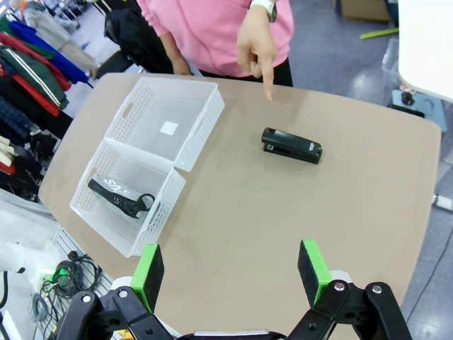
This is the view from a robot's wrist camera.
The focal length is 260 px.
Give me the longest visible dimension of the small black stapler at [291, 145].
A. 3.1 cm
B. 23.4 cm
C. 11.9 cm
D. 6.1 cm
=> C
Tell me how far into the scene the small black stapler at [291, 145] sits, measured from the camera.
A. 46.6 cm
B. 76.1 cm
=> A
